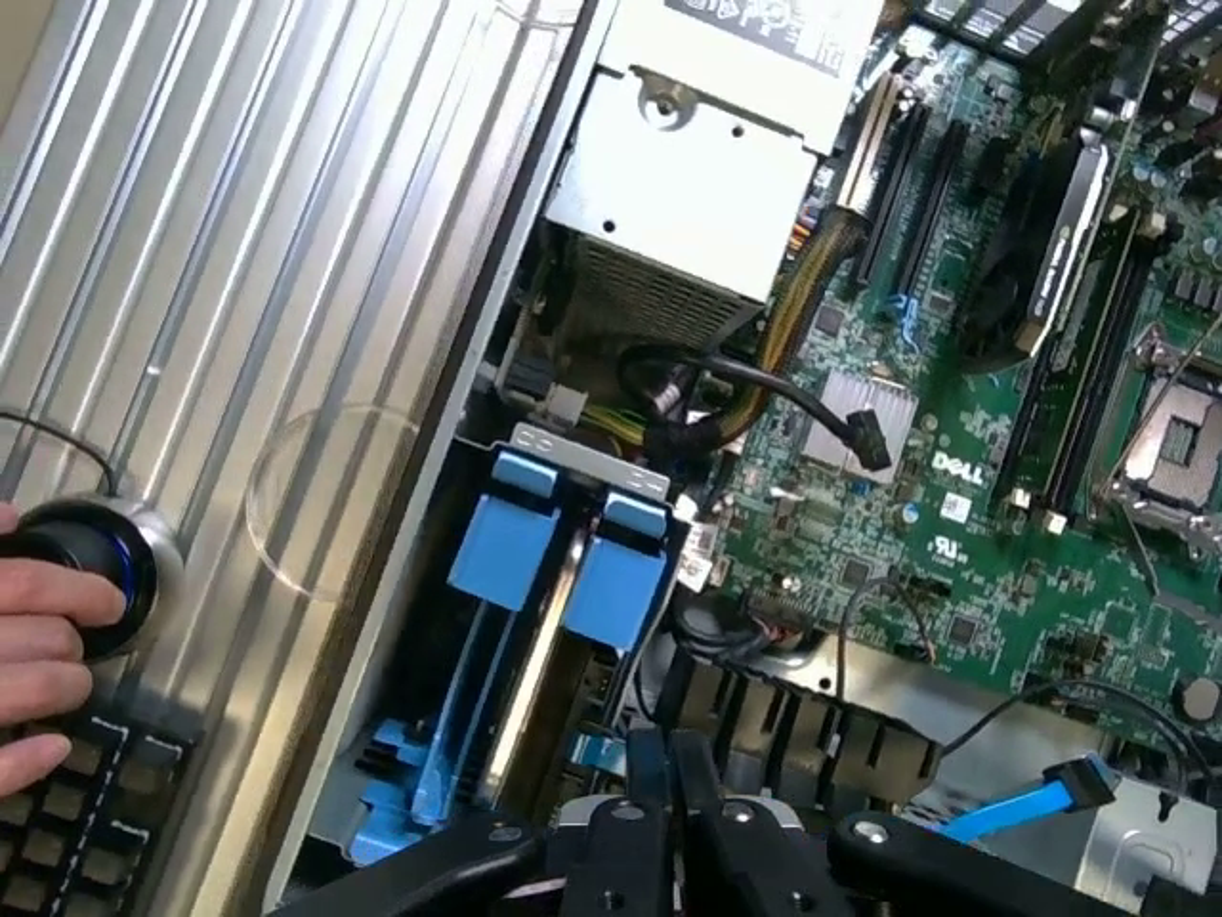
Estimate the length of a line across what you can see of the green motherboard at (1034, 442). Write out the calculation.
Actual size ≈ 27.0 cm
Edges: (936, 668), (1156, 164)
Apparent size = √((1156 - 936)² + (668 - 164)²) = 550 px
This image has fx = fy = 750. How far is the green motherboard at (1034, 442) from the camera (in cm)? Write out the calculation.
Depth = focal length × actual size / apparent size = 750 × 27.0 / 550 = 36.8 cm
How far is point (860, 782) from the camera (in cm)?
27.3
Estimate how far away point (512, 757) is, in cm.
20.8
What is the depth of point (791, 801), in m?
0.27
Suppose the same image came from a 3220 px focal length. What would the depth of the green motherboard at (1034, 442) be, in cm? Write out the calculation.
Depth = focal length × actual size / apparent size = 3220 × 27.0 / 550 = 158.1 cm
